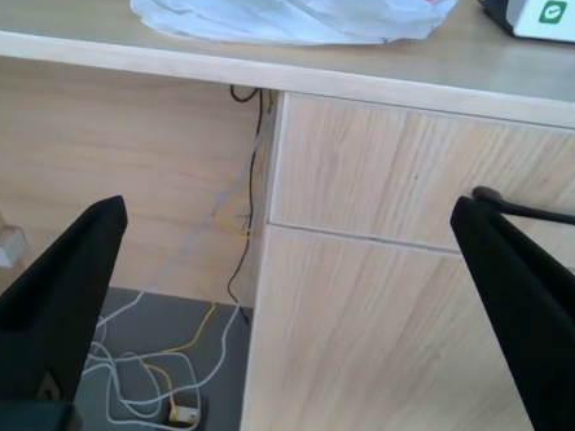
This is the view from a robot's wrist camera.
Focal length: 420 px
(1) Tell me the distance from the viewpoint to the point at (464, 80).
Solution: Estimated at 0.293 meters.
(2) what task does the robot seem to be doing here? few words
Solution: Possibly opening a drawer
(3) Depth of the drawers at (430, 180) from the viewer?
Solution: The drawers at (430, 180) sit about 0.329 meters away.
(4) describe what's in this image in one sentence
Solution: A gripper's two black fingers are in front of a light wood desk with a drawer unit, with a white plastic bag on top and tangled cables on the grey floor below.
(5) Are the camera and the point at (343, 265) less than 0.3 meters apart? Return a boolean.
Solution: False
(6) How far does the camera sit from the point at (293, 144)?
Solution: 0.319 meters.
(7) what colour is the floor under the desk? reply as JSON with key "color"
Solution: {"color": "grey"}
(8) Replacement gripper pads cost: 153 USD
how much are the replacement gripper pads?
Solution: The replacement gripper pads cost 153 USD.
